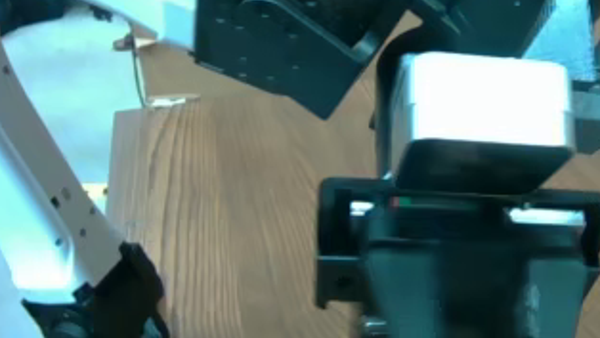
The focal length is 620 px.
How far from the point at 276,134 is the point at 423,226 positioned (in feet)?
2.58

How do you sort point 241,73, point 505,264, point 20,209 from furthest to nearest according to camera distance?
point 20,209 > point 241,73 > point 505,264

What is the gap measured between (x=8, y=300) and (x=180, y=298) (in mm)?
1346

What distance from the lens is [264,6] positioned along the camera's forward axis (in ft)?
0.84

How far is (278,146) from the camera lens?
3.108ft

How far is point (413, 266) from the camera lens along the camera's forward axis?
0.624 feet

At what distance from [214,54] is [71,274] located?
0.25 meters

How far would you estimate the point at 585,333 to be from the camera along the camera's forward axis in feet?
1.96

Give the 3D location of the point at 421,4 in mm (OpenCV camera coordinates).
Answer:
(50, -66, 249)

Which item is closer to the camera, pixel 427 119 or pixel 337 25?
pixel 427 119

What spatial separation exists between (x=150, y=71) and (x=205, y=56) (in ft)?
2.66

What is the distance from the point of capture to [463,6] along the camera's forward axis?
0.24 meters

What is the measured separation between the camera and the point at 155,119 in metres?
1.04

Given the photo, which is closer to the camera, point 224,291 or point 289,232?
point 224,291

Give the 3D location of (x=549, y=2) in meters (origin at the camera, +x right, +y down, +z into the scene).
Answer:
(0.089, -0.060, 0.213)

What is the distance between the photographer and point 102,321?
18.99 inches

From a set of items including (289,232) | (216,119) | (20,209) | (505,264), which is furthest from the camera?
(216,119)

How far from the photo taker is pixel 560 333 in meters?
0.18

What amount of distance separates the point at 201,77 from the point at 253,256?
43.5 cm

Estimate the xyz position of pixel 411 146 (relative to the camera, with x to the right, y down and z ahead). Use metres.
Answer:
(0.031, -0.006, 0.167)

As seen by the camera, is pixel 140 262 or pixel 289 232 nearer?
pixel 140 262

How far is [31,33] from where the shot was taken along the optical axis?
349.4 centimetres

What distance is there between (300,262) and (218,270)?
9.3 cm
